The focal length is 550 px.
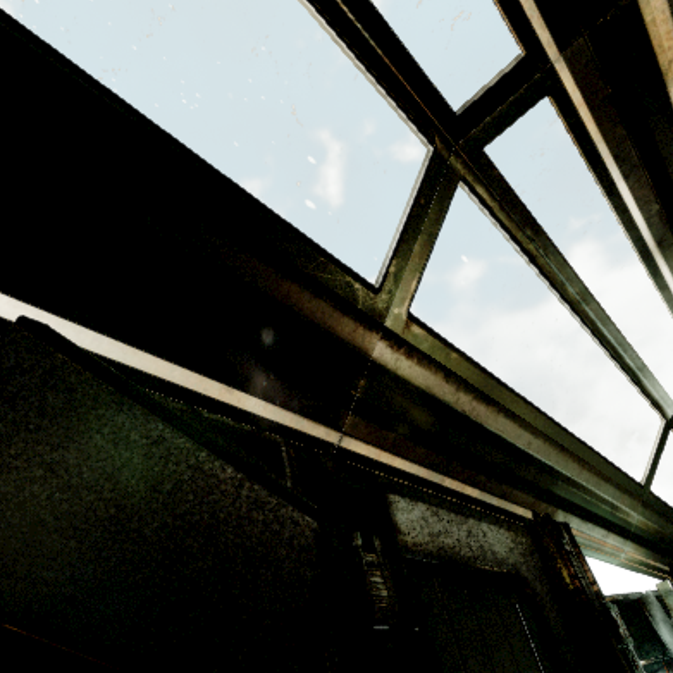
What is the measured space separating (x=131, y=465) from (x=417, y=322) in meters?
1.29

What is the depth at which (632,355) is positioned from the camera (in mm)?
3672

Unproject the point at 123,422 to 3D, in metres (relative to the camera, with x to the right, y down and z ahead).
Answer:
(-0.51, 0.21, 1.30)

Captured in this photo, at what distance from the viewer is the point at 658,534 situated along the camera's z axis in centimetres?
488

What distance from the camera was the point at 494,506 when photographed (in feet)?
9.25

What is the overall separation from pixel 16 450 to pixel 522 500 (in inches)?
105

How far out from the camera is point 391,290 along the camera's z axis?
81.9 inches

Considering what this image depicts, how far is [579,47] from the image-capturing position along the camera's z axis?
2.02 meters

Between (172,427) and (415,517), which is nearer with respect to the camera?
(172,427)

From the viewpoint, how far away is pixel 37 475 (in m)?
1.07

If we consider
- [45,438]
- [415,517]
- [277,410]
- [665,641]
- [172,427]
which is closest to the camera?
[45,438]

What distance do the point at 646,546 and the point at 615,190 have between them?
143 inches

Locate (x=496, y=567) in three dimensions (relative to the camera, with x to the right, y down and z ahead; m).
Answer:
(0.75, 1.09, 2.48)

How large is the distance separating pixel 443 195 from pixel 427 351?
61 cm

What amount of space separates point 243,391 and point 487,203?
54.1 inches

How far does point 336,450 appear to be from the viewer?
1.99 m

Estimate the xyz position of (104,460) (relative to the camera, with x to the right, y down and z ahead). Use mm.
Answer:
(-514, 278, 1199)

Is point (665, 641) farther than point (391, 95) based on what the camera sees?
Yes

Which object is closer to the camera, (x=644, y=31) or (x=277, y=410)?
(x=277, y=410)

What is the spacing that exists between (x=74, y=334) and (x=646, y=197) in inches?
98.8

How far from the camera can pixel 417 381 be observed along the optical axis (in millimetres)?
2250

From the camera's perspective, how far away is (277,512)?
152 cm

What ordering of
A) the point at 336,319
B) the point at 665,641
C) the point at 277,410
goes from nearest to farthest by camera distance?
the point at 277,410 < the point at 336,319 < the point at 665,641
